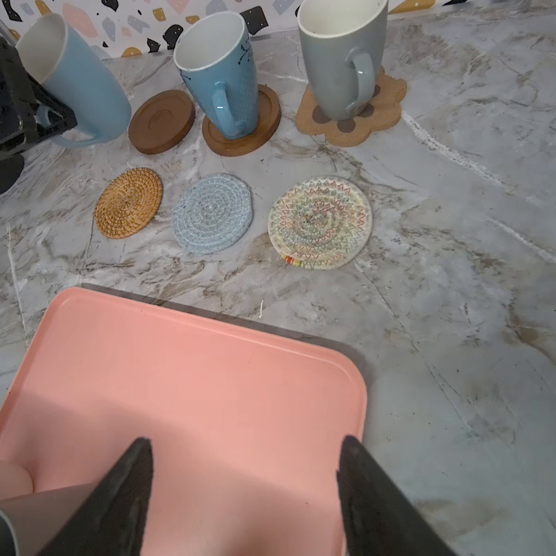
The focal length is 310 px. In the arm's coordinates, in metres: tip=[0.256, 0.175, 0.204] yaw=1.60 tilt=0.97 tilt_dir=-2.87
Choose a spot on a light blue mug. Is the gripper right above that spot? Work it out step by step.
Light blue mug: pixel (81, 82)
Where the gripper would land: (318, 445)
Offset right in the picture ≈ -0.187 m
Offset up in the picture ≈ 0.312 m
Picture right, in the arm's axes = (cos(yaw), sin(yaw)) = (cos(1.60), sin(1.60)) = (-0.029, 1.000)
Picture up, in the arm's axes = (-sin(yaw), cos(yaw)) = (-1.000, -0.029)
Move = offset right × picture right + offset up × picture up = -0.187 × (-0.029, 1.000) + 0.312 × (-1.000, -0.029) = (-0.307, -0.196) m
Goal = tip + move = (0.256, 0.175) + (-0.307, -0.196) = (-0.051, -0.021) m
Length of the move = √((-0.307)² + (-0.196)²) = 0.364 m
Lined up (within 0.02 m)? 0.364 ≥ 0.02, so no
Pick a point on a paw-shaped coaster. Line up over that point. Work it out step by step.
Paw-shaped coaster: pixel (382, 108)
Where the gripper would land: (318, 445)
Offset right in the picture ≈ 0.107 m
Offset up in the picture ≈ 0.319 m
Picture right, in the arm's axes = (cos(yaw), sin(yaw)) = (cos(1.60), sin(1.60)) = (-0.029, 1.000)
Picture up, in the arm's axes = (-sin(yaw), cos(yaw)) = (-1.000, -0.029)
Move = offset right × picture right + offset up × picture up = 0.107 × (-0.029, 1.000) + 0.319 × (-1.000, -0.029) = (-0.322, 0.098) m
Goal = tip + move = (0.256, 0.175) + (-0.322, 0.098) = (-0.066, 0.273) m
Length of the move = √((-0.322)² + 0.098²) = 0.337 m
Already lined up (within 0.02 m)? 0.337 ≥ 0.02, so no
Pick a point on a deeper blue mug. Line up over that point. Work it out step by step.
Deeper blue mug: pixel (220, 82)
Where the gripper would land: (318, 445)
Offset right in the picture ≈ -0.053 m
Offset up in the picture ≈ 0.313 m
Picture right, in the arm's axes = (cos(yaw), sin(yaw)) = (cos(1.60), sin(1.60)) = (-0.029, 1.000)
Picture up, in the arm's axes = (-sin(yaw), cos(yaw)) = (-1.000, -0.029)
Move = offset right × picture right + offset up × picture up = -0.053 × (-0.029, 1.000) + 0.313 × (-1.000, -0.029) = (-0.311, -0.062) m
Goal = tip + move = (0.256, 0.175) + (-0.311, -0.062) = (-0.055, 0.113) m
Length of the move = √((-0.311)² + (-0.062)²) = 0.317 m
Already lined up (within 0.02 m)? 0.317 ≥ 0.02, so no
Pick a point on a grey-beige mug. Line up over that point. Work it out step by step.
Grey-beige mug: pixel (341, 62)
Where the gripper would land: (318, 445)
Offset right in the picture ≈ 0.065 m
Offset up in the picture ≈ 0.298 m
Picture right, in the arm's axes = (cos(yaw), sin(yaw)) = (cos(1.60), sin(1.60)) = (-0.029, 1.000)
Picture up, in the arm's axes = (-sin(yaw), cos(yaw)) = (-1.000, -0.029)
Move = offset right × picture right + offset up × picture up = 0.065 × (-0.029, 1.000) + 0.298 × (-1.000, -0.029) = (-0.300, 0.056) m
Goal = tip + move = (0.256, 0.175) + (-0.300, 0.056) = (-0.044, 0.231) m
Length of the move = √((-0.300)² + 0.056²) = 0.305 m
Already lined up (within 0.02 m)? 0.305 ≥ 0.02, so no
